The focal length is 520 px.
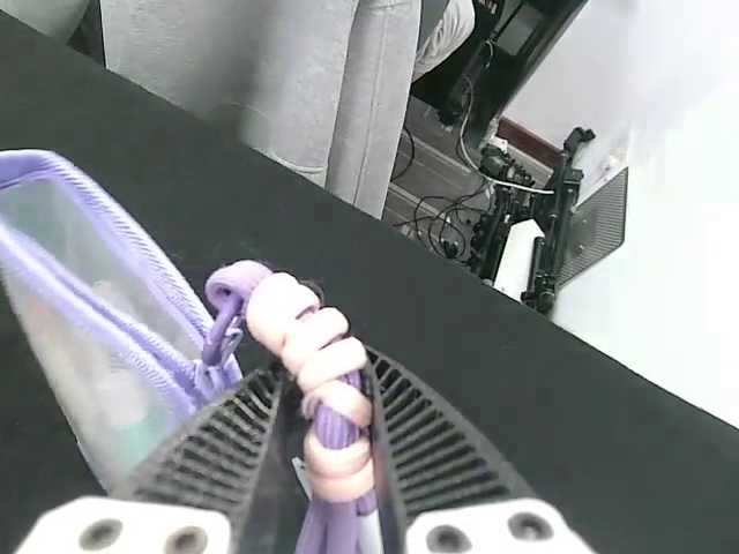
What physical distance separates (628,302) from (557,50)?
0.839m

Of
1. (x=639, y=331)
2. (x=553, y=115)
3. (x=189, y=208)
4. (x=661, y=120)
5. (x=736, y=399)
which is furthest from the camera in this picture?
(x=553, y=115)

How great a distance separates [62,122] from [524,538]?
0.454 m

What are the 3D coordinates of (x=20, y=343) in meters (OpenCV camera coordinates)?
(-0.218, 0.046, 0.335)

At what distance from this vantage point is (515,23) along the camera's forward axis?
1392mm

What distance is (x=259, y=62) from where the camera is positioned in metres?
0.540

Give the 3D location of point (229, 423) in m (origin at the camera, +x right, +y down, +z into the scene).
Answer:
(-0.026, 0.029, 0.102)

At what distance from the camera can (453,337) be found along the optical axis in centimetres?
43.3

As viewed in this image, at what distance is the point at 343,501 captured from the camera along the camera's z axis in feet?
0.375

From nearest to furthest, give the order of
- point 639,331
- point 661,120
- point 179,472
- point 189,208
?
point 179,472 → point 189,208 → point 639,331 → point 661,120

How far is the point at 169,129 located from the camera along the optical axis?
44.3 centimetres

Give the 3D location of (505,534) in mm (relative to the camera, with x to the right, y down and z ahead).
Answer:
(21, 38, 76)

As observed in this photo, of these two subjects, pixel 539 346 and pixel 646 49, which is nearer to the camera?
pixel 539 346

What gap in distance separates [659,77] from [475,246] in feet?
1.850

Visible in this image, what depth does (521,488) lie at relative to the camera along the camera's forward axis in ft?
0.283

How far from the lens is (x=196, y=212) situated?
16.36 inches

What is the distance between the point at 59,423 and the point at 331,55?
1.275ft

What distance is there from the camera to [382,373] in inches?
4.81

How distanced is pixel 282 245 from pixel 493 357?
0.198m

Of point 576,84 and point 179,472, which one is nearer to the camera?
point 179,472

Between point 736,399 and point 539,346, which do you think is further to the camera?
point 736,399

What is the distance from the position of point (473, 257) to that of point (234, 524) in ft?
3.804

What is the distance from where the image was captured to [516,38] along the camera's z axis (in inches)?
55.68
